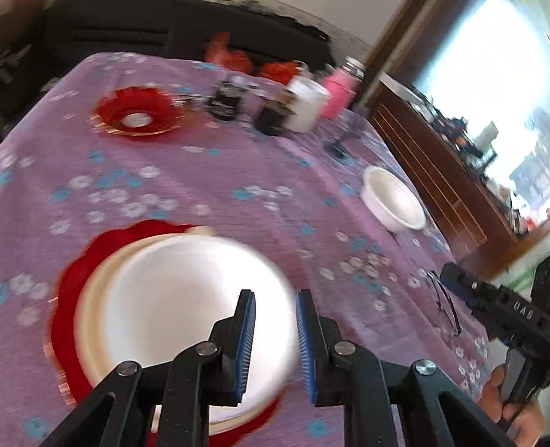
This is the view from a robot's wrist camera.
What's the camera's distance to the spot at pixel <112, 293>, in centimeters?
15.0 centimeters

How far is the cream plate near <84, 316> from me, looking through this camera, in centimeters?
13.1 centimeters

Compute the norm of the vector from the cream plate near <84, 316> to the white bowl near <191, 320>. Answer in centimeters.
8.4 centimeters

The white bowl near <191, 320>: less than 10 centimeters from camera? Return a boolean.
false

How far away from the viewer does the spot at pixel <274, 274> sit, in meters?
0.190 meters

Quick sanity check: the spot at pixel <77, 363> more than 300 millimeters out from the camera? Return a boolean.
false

